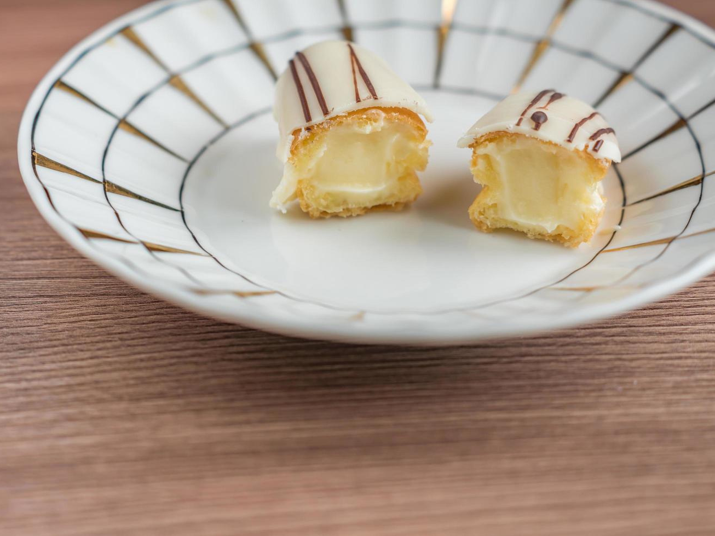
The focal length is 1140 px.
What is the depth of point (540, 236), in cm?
29.8
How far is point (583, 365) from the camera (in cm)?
26.4
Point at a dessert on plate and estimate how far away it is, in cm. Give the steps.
Position in the image: (348, 133)
Endpoints: (327, 41), (364, 212)
Apparent size = √((364 - 327)² + (212 - 41)²) = 175 px
Physical size ≈ 4.7 cm
Distance from the camera = focal length · physical size / apparent size = 1140 · 4.7 / 175 = 30.6 cm
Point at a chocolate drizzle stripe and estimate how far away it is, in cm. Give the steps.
Position in the image: (314, 83)
Endpoints: (300, 52), (327, 114)
Apparent size = √((327 - 300)² + (114 - 52)²) = 68 px
Physical size ≈ 1.8 cm
Distance from the camera = focal length · physical size / apparent size = 1140 · 1.8 / 68 = 30.2 cm
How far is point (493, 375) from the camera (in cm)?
26.1
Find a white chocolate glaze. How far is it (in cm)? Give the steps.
Position in the image: (550, 122)
Endpoints: (482, 116), (614, 134)
Apparent size = √((614 - 482)² + (134 - 116)²) = 133 px
Physical size ≈ 3.4 cm
Distance from the camera = focal length · physical size / apparent size = 1140 · 3.4 / 133 = 29.1 cm
